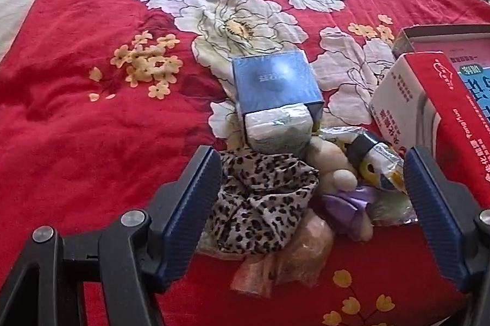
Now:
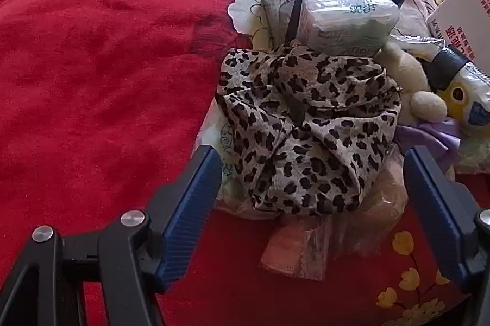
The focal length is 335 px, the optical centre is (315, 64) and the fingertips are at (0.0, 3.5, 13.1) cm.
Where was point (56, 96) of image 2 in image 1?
[96, 187]
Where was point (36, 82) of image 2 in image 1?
[81, 178]
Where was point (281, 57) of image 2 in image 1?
[235, 157]
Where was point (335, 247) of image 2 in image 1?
[276, 277]
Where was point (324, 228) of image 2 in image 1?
[264, 263]
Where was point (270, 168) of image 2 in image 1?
[228, 227]
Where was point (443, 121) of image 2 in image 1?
[356, 189]
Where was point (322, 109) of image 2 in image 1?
[258, 190]
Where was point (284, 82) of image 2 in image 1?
[237, 173]
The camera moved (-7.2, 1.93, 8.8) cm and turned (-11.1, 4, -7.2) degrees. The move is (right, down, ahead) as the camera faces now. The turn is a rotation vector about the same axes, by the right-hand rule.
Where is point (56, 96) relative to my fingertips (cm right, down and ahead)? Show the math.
Match in image 1: (96, 187)
Lens distortion: too large to triangulate
Depth by eye ≈ 15.5 cm
Right of the camera ≈ -15.5 cm
Down from the camera ≈ 1.9 cm
Offset = (right, down, depth) - fingertips = (-15.5, 1.9, 15.5) - (0.0, 3.5, 13.1) = (-15.5, -1.6, 2.4) cm
Between the fingers? no
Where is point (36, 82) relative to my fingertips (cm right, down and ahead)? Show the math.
Match in image 1: (81, 178)
Lens distortion: too large to triangulate
Depth by eye ≈ 15.0 cm
Right of the camera ≈ -16.9 cm
Down from the camera ≈ 1.1 cm
Offset = (right, down, depth) - fingertips = (-16.9, 1.1, 15.0) - (0.0, 3.5, 13.1) = (-16.9, -2.4, 1.9) cm
Between the fingers? no
